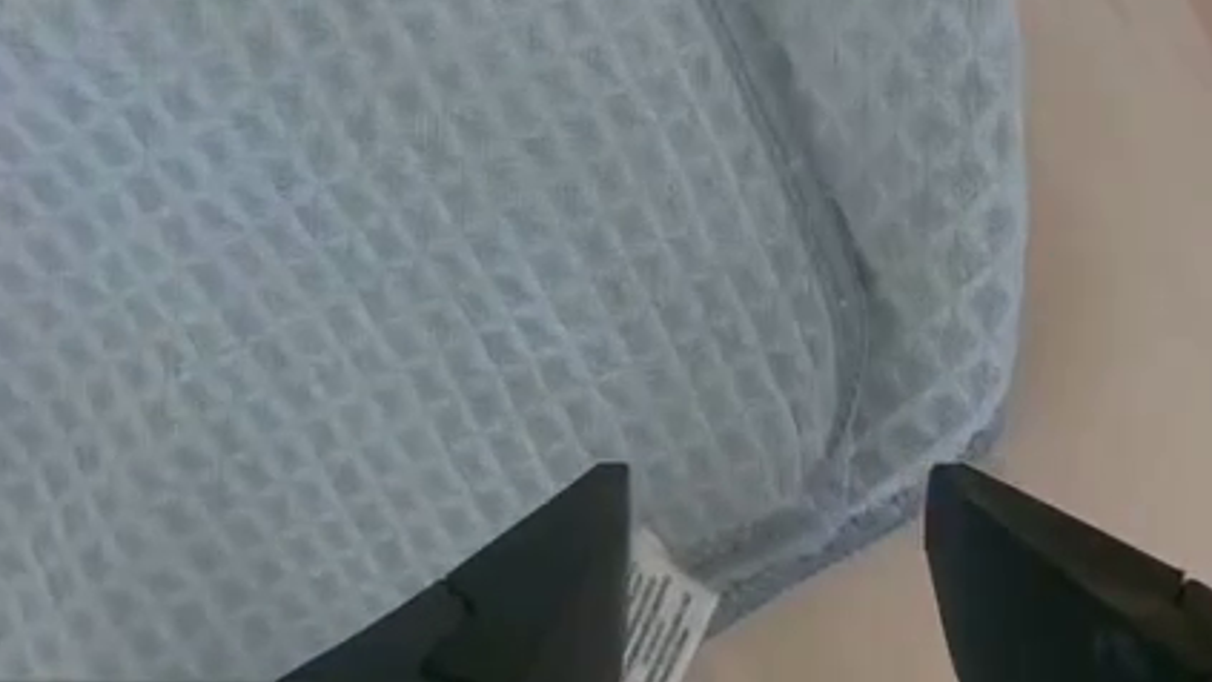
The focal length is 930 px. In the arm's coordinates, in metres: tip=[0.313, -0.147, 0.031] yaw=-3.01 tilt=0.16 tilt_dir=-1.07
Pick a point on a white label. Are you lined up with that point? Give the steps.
White label: pixel (663, 628)
Where the gripper would land: (770, 396)
Error right in the picture ≈ -0.018 m
Error up in the picture ≈ -0.042 m
Picture right, in the arm's axes = (cos(yaw), sin(yaw)) = (cos(-3.01), sin(-3.01)) = (-0.991, -0.131)
Picture up, in the arm's axes = (-sin(yaw), cos(yaw)) = (0.131, -0.991)
Move = error right · picture right + error up · picture up = -0.018 · (-0.991, -0.131) + (-0.042) · (0.131, -0.991) = (0.012, 0.044) m
New position = tip + move = (0.313, -0.147) + (0.012, 0.044) = (0.325, -0.103) m
Length of the move = √(0.012² + 0.044²) = 0.046 m
Lined up (within 0.02 m)? 0.046 ≥ 0.02, so no
